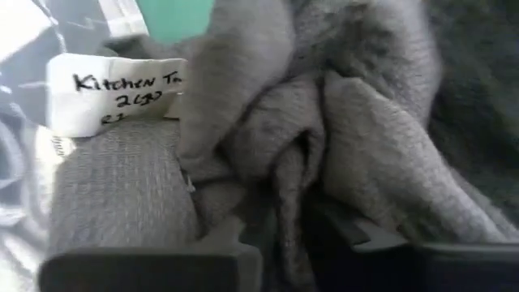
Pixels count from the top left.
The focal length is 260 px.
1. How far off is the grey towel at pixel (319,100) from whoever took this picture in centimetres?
9.3 centimetres
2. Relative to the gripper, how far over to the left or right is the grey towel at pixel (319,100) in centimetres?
1.0 centimetres right
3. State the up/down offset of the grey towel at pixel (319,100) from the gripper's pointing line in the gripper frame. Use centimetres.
3.8 centimetres up
